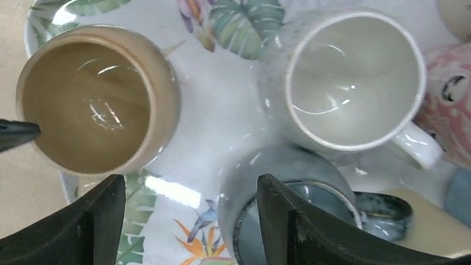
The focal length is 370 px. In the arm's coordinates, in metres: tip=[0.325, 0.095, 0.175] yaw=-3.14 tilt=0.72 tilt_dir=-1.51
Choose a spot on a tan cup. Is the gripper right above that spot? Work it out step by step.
Tan cup: at (99, 88)
Going straight down, the gripper lands at: (202, 128)
Gap right in the picture ≈ -0.082 m
Gap up in the picture ≈ 0.033 m
Picture right, in the arm's axes = (cos(yaw), sin(yaw)) = (cos(-3.14), sin(-3.14)) = (-1.000, -0.002)
Picture up, in the arm's axes = (-sin(yaw), cos(yaw)) = (0.002, -1.000)
Move = gap right · picture right + gap up · picture up = -0.082 · (-1.000, -0.002) + 0.033 · (0.002, -1.000) = (0.082, -0.033) m
Goal = tip + move = (0.325, 0.095) + (0.082, -0.033) = (0.407, 0.062) m
Distance to move = √(0.082² + (-0.033)²) = 0.088 m
Lined up (within 0.02 m)? 0.088 ≥ 0.02, so no
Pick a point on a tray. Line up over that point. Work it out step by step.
Tray: at (209, 2)
Going straight down, the gripper lands at: (202, 128)
Gap right in the picture ≈ 0.006 m
Gap up in the picture ≈ 0.099 m
Picture right, in the arm's axes = (cos(yaw), sin(yaw)) = (cos(-3.14), sin(-3.14)) = (-1.000, -0.002)
Picture up, in the arm's axes = (-sin(yaw), cos(yaw)) = (0.002, -1.000)
Move = gap right · picture right + gap up · picture up = 0.006 · (-1.000, -0.002) + 0.099 · (0.002, -1.000) = (-0.006, -0.099) m
Goal = tip + move = (0.325, 0.095) + (-0.006, -0.099) = (0.319, -0.004) m
Distance to move = √((-0.006)² + (-0.099)²) = 0.099 m
Lined up before moving (within 0.02 m)? 0.099 ≥ 0.02, so no
